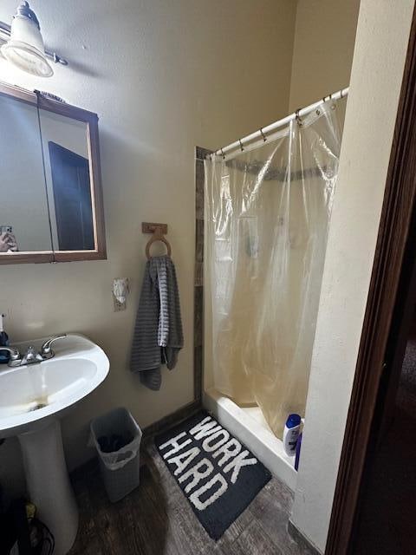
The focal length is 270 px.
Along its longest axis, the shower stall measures 1.75 meters.
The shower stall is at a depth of 1.43 meters.
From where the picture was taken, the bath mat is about 1.29 meters away.
